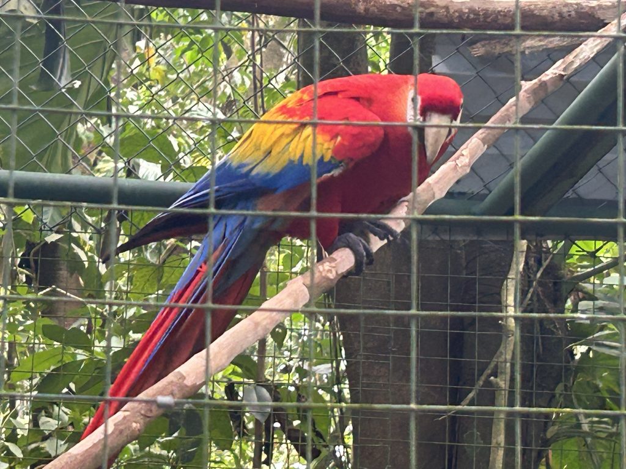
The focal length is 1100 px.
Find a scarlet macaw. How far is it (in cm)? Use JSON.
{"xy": [286, 186], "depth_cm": 164.6}
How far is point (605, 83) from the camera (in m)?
1.446
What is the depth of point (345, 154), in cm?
162.4
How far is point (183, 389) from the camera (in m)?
1.251
